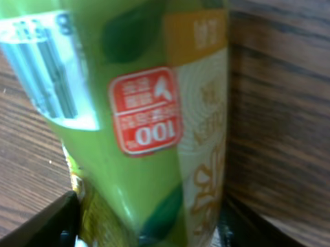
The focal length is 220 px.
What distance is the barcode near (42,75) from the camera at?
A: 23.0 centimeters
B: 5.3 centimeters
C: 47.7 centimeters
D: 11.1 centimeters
B: 5.3 centimeters
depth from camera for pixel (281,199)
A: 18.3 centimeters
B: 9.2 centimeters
B: 9.2 centimeters
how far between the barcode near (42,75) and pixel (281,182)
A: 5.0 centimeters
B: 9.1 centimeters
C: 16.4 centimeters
B: 9.1 centimeters
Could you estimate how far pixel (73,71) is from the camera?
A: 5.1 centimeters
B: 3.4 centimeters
A: 5.1 centimeters
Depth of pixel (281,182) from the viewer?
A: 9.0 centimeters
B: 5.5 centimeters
A: 9.0 centimeters
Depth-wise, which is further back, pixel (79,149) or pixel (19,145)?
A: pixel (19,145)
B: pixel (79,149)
A: pixel (19,145)
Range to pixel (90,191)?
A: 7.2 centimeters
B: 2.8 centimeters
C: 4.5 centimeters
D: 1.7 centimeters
A: 7.2 centimeters
